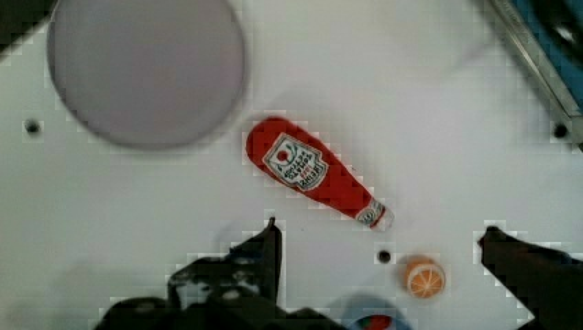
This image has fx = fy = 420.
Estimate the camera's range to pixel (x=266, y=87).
Maybe 522 millimeters.
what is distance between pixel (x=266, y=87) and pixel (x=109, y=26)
Estimated: 185 millimeters.
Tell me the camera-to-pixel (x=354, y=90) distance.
528 millimeters.
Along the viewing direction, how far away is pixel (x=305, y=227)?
Estimated at 524 millimeters.
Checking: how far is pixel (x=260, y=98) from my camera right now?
Roughly 522 millimeters.
